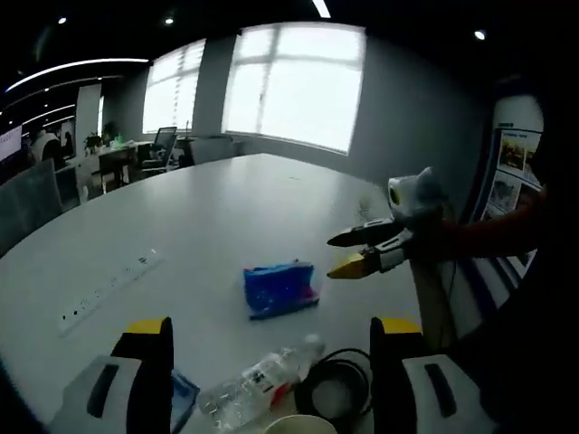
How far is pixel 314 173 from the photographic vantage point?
3.632 feet

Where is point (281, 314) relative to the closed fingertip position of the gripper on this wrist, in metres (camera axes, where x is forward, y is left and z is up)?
(0.176, 0.000, -0.092)

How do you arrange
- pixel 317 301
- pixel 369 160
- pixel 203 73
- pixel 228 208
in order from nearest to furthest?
pixel 317 301 < pixel 228 208 < pixel 369 160 < pixel 203 73

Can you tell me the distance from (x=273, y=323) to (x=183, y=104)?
3.406m

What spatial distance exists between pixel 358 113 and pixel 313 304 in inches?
72.05

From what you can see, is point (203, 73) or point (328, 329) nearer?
point (328, 329)

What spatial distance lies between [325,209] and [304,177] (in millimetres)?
368

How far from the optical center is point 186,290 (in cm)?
30.9

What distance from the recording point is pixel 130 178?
2039mm

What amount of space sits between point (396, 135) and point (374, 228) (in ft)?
5.718

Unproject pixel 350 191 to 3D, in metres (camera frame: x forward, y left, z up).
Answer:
(0.925, -0.344, 0.193)

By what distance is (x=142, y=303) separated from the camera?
0.260 metres

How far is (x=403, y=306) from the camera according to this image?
325 mm

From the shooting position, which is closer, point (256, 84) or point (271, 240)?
point (271, 240)

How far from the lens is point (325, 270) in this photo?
403 mm

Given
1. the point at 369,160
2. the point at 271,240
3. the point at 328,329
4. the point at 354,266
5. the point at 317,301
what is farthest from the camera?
the point at 369,160

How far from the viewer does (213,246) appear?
1.401 feet

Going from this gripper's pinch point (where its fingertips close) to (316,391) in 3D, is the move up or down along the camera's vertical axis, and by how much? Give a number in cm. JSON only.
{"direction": "down", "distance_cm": 16.9}

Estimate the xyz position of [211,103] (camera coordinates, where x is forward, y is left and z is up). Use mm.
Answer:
(2130, 1003, 1756)

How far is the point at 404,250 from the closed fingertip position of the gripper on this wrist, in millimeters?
180

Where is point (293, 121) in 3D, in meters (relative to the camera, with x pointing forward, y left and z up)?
(1.922, -0.119, 1.211)

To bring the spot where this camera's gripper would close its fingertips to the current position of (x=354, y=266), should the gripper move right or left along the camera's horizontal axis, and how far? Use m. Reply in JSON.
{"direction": "right", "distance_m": 0.088}

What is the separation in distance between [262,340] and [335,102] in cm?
210.7

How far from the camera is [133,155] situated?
80.73 inches

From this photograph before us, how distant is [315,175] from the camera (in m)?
1.049

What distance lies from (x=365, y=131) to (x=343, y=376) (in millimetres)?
1901

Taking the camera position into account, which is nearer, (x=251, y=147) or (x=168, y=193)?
(x=168, y=193)
